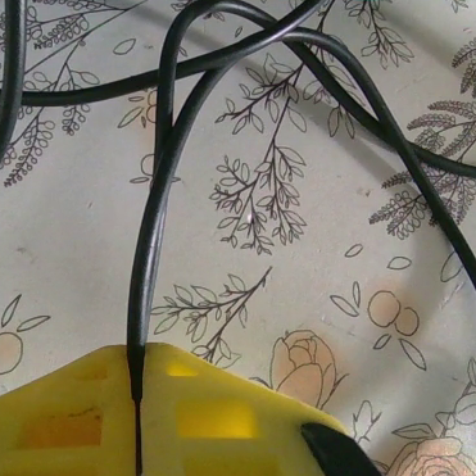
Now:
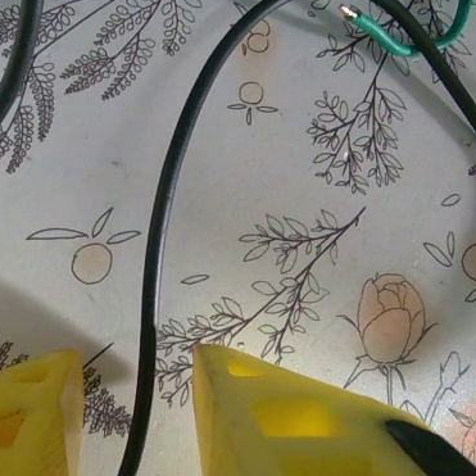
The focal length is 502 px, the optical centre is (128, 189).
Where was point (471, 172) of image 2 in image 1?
[372, 221]
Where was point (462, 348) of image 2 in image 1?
[373, 396]
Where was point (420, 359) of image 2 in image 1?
[333, 412]
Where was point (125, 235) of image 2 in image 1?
[34, 321]
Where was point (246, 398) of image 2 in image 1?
on the gripper
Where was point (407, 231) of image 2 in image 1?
[313, 286]
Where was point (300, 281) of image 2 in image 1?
[212, 348]
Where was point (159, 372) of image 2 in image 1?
hidden
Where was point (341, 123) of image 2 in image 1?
[244, 186]
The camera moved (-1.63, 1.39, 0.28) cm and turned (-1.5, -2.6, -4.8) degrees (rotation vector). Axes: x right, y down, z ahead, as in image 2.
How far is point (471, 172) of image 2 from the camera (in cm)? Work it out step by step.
Same point in image 1: (372, 221)
Lens distortion: small
Without the rotation = (372, 221) rotated by (1.5, 2.6, 4.8) degrees = (397, 230)
Disparity in x = 397 − 471 = -74 px
Pixels from centre = 397 − 128 = 269 px
Depth = (focal length × move right − pixels from centre × move ahead) / disparity = (502 × (-1.63) − 269 × 0.28) / (-74) = (-818.26 − 75.32) / (-74) = -893.58 / (-74) = 12.1 cm
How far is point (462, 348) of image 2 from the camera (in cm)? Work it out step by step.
Same point in image 1: (373, 396)
Lens distortion: small
Without the rotation = (373, 396) rotated by (1.5, 2.6, 4.8) degrees = (381, 406)
Disparity in x = 381 − 462 = -81 px
Pixels from centre = 381 − 128 = 253 px
Depth = (focal length × move right − pixels from centre × move ahead) / disparity = (502 × (-1.63) − 253 × 0.28) / (-81) = (-818.26 − 70.84) / (-81) = -889.1 / (-81) = 11.0 cm
